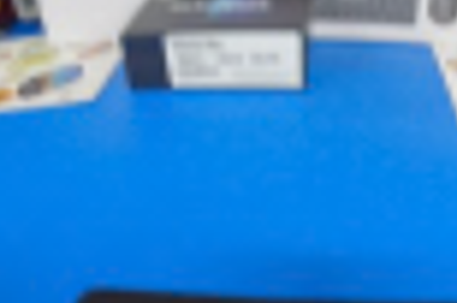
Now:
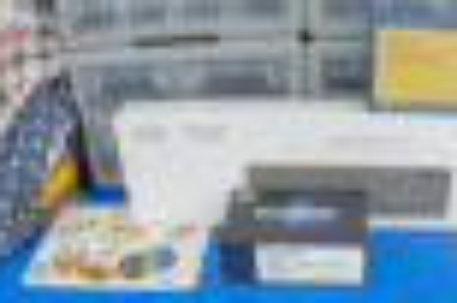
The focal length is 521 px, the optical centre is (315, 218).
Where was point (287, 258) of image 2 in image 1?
[204, 52]
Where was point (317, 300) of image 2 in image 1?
[241, 106]
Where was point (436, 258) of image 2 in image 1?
[401, 69]
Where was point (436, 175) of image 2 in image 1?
out of view
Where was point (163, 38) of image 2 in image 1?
out of view
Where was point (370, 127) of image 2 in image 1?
out of view
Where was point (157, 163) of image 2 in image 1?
out of view
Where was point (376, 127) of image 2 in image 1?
out of view
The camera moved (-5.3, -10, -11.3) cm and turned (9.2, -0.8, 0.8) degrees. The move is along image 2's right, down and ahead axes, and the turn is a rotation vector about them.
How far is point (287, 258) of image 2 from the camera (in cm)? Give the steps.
In image 1: (204, 52)
Lens distortion: too large to triangulate
Depth ≈ 50.2 cm
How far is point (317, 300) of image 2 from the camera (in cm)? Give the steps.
In image 1: (241, 106)
Lens distortion: small
Corrected for the turn = (241, 106) rotated by (-9.2, 0.8, -0.8) degrees = (249, 192)
Shift in y = 192 - 300 = -108 px
Pixels from centre = 192 - 218 = -26 px
Depth = (focal length * move down - pixels from centre * move ahead) / shift = (521 * (-10) - (-26) * (-11.3)) / (-108) = (-5210 - 293.8) / (-108) = -5503.8 / (-108) = 51.0 cm
